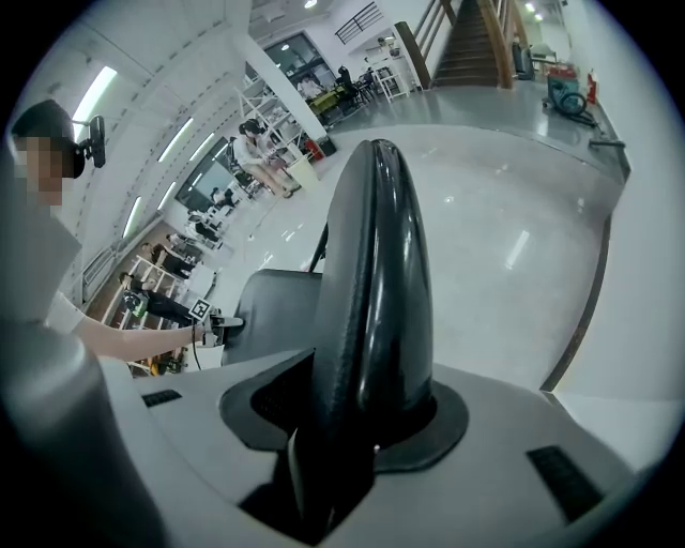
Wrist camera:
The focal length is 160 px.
Not the pixel distance, the real one: how far is the spot at pixel <346, 133> from the spot at pixel <309, 147>, in centimetres?
About 93.5 centimetres, straight-line.

Could you estimate how far the spot at pixel <488, 238> is from the camera, in centimetres?
The camera is 68.1 centimetres from the spot at pixel <488, 238>.

Does the spot at pixel <226, 307> or the spot at pixel <440, 214> sit farther from the camera?
The spot at pixel <226, 307> is deeper.

Depth-wise, which is further back, the spot at pixel <478, 158> or the spot at pixel <346, 133>?
The spot at pixel <346, 133> is the more distant one.

Quick check: how far is the spot at pixel <488, 238> from the spot at pixel <428, 171>, in centimetres?
77.5 centimetres

